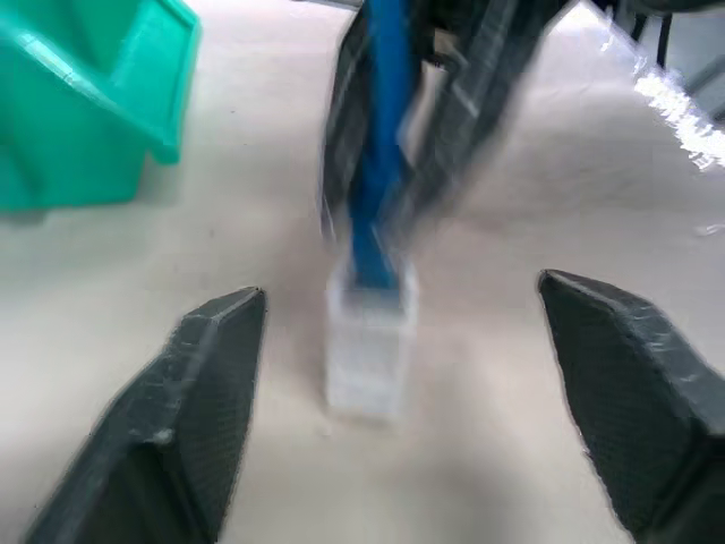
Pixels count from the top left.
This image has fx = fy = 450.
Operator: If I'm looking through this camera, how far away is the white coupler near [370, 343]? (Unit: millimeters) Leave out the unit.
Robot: 107
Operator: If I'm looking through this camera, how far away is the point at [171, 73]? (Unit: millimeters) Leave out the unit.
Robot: 188
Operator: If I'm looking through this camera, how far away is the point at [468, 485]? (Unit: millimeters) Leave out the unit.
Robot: 100
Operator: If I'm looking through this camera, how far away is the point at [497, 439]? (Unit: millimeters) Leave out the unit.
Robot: 107
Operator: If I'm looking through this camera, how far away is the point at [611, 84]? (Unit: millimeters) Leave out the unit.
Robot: 249
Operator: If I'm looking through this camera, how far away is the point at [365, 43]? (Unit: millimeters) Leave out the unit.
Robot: 88
